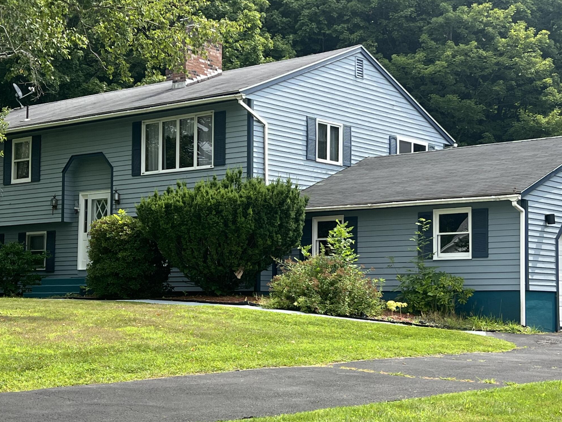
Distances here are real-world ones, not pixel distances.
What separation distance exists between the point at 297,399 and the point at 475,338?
8.59 m

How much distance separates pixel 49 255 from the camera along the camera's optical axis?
2864 cm

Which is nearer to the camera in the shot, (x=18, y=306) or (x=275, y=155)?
(x=18, y=306)

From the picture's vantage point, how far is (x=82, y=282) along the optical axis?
2741 centimetres

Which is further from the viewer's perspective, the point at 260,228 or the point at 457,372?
the point at 260,228

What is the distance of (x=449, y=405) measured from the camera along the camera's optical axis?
836cm

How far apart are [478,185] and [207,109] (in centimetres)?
775

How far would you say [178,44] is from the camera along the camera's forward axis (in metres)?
18.5

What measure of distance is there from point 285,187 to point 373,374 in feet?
33.6

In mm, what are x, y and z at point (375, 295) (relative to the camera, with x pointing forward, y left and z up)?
(19875, -2080, -1867)

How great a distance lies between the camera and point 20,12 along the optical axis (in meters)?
16.1

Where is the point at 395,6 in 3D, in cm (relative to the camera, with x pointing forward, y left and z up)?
(4702, -594, 1059)

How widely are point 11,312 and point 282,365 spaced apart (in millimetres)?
6877

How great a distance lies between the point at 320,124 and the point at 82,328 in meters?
13.6

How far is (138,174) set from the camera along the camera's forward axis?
85.7 feet

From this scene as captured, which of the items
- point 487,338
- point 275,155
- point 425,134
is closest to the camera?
point 487,338

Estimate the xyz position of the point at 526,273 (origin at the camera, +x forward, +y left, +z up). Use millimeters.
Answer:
(20650, -5607, -1433)

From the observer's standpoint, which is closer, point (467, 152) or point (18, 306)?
point (18, 306)

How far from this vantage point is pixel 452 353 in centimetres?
1480

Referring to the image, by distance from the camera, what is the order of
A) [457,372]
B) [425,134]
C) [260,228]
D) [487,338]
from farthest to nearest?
[425,134] > [260,228] > [487,338] > [457,372]

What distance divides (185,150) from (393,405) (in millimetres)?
17690

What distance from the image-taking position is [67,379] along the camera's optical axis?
35.5 ft

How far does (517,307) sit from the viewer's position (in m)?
20.6
